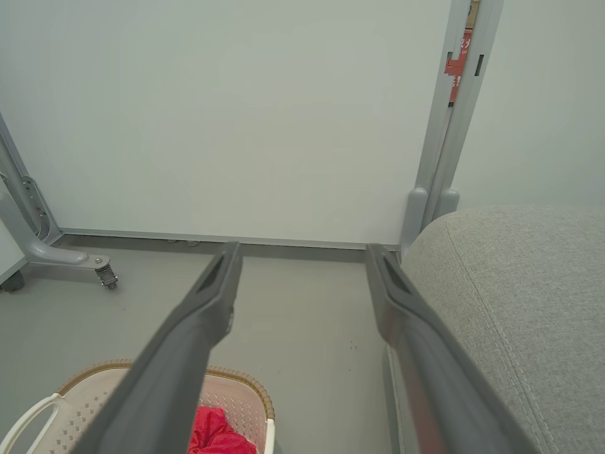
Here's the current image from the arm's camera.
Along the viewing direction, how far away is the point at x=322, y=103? 60.5cm
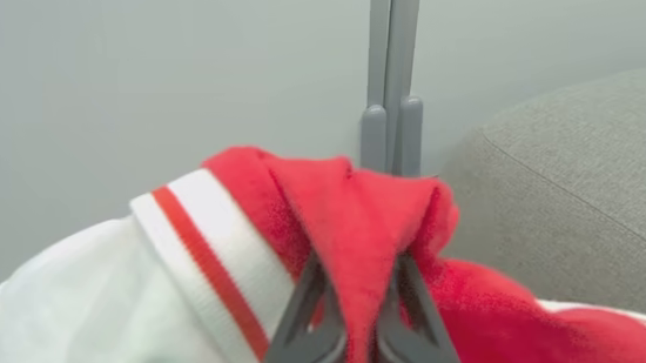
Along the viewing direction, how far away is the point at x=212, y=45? 68.5cm
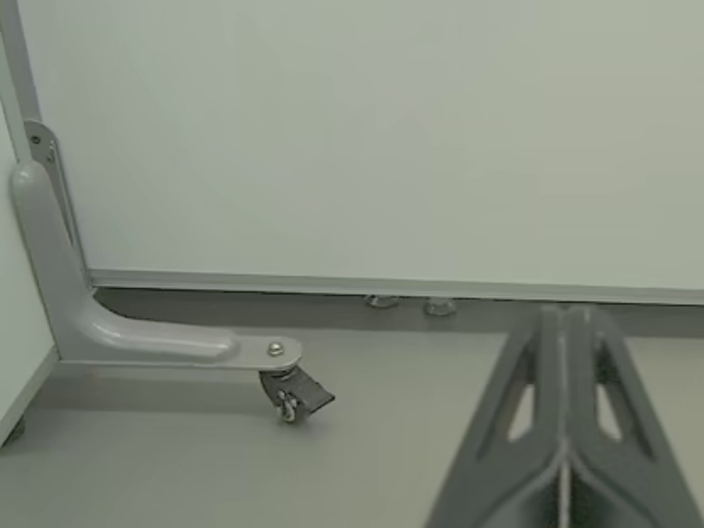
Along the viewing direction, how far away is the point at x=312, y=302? 99.5cm
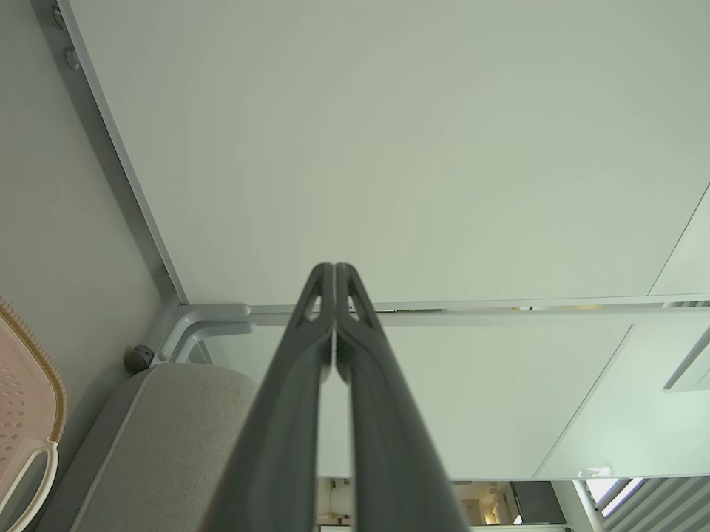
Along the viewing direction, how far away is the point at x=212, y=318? 90.3cm
